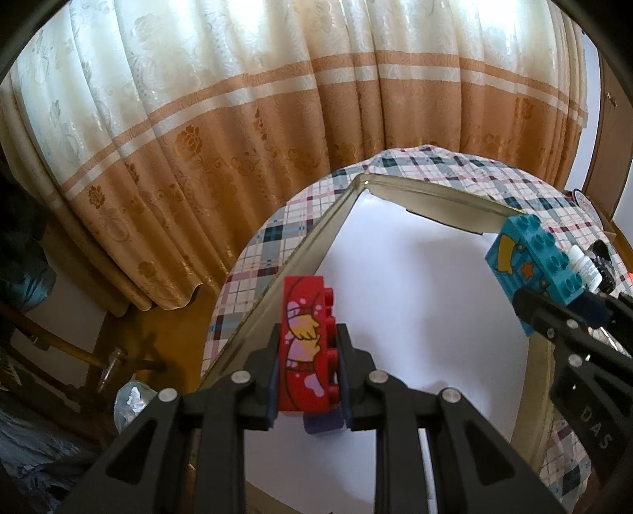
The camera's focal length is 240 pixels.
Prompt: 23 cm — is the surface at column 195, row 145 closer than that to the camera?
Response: No.

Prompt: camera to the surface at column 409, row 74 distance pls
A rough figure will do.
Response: Approximately 34 cm.

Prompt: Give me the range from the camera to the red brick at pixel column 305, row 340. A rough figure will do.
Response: Approximately 10 cm.

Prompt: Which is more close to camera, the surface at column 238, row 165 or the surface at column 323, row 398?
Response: The surface at column 323, row 398.

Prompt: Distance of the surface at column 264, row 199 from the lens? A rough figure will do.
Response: Approximately 58 cm.

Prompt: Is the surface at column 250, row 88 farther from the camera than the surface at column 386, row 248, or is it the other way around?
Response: The surface at column 250, row 88.

